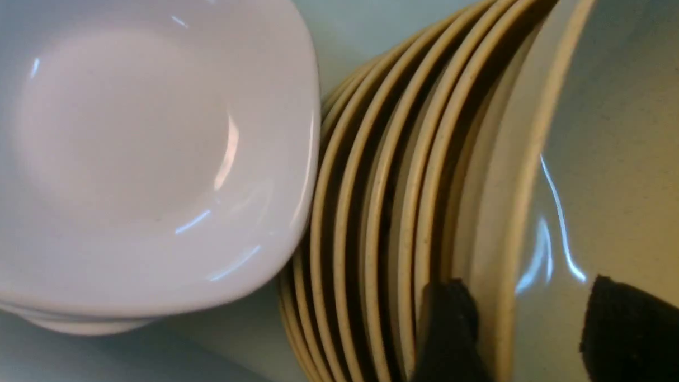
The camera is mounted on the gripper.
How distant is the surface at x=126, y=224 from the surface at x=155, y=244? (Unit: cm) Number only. 1.2
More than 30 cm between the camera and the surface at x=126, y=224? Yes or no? no
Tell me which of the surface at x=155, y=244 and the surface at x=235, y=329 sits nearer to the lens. surface at x=155, y=244
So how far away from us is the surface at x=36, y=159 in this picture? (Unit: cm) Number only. 15.9
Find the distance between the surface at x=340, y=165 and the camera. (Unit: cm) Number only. 18.0
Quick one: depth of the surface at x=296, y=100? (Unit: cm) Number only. 18.1
